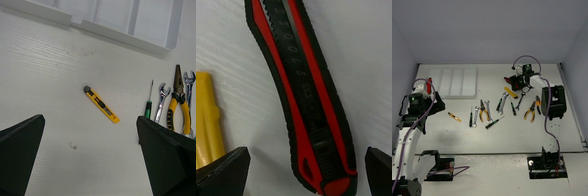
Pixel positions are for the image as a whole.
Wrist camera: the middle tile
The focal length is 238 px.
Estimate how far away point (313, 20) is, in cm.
14.0
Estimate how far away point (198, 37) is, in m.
0.143
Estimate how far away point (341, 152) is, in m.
0.140
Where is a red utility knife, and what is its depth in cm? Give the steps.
Location: (302, 91)
Edge pixels: (278, 93), (331, 77)
Size in pixels = sqrt((331 - 278)^2 + (93 - 77)^2) = 55 px
True size ≈ 3.1 cm
Depth = focal length * true size / size in pixels = 238 * 3.1 / 55 = 13.4 cm
